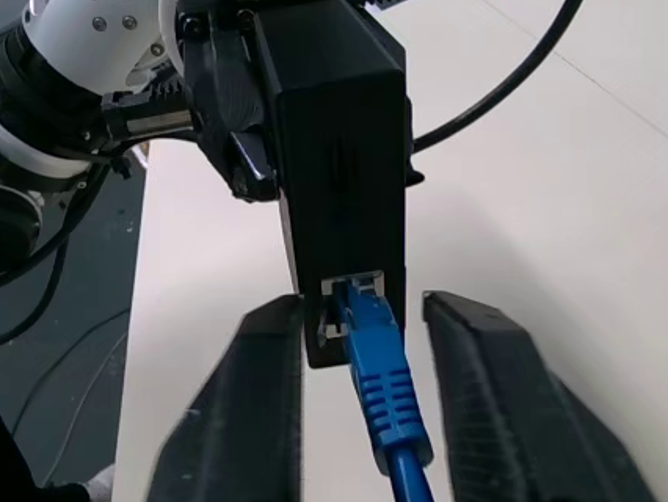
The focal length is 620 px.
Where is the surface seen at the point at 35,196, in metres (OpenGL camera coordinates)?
(-0.142, 0.026, -0.284)

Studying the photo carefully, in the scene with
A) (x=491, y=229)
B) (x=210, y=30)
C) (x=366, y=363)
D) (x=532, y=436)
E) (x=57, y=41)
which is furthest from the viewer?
(x=491, y=229)

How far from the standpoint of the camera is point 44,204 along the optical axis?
0.950 feet

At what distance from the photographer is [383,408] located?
0.322ft

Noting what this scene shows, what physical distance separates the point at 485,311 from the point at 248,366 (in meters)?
0.036

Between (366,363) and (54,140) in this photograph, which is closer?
(366,363)

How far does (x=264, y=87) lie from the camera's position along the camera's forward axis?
0.404 ft

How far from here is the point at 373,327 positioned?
0.109m

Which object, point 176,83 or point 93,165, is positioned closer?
point 176,83

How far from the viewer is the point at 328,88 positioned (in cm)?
10.5

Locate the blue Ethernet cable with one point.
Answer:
[388, 388]

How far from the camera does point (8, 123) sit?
253 millimetres

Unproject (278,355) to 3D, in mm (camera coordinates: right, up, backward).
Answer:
(-7, -13, -78)

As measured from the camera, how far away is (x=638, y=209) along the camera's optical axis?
1.210 feet

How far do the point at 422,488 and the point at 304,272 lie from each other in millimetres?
49

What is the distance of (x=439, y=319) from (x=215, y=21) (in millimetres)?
96

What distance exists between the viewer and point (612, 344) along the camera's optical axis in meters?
0.311
